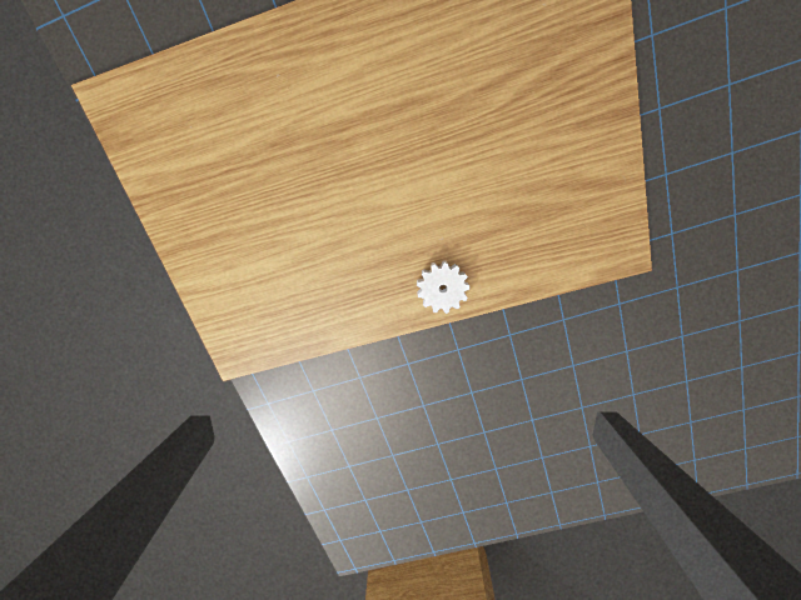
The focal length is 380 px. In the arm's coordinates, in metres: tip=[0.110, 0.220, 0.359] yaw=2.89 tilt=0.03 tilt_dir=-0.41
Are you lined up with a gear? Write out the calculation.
Gear: at (439, 279)
Going straight down, the gripper lands at: (408, 244)
Error right in the image ≈ 0.030 m
Error up in the image ≈ -0.031 m
Image right, in the arm's axes = (cos(yaw), sin(yaw)) = (cos(2.89), sin(2.89)) = (-0.969, 0.249)
Image up, in the arm's axes = (-sin(yaw), cos(yaw)) = (-0.249, -0.969)
Move = error right × image right + error up × image up = 0.030 × (-0.969, 0.249) + (-0.031) × (-0.249, -0.969) = (-0.021, 0.038) m
Target = tip + move = (0.110, 0.220) + (-0.021, 0.038) = (0.089, 0.258) m
Distance to move = √((-0.021)² + 0.038²) = 0.043 m
Lined up (within 0.02 m)? 0.043 ≥ 0.02, so no
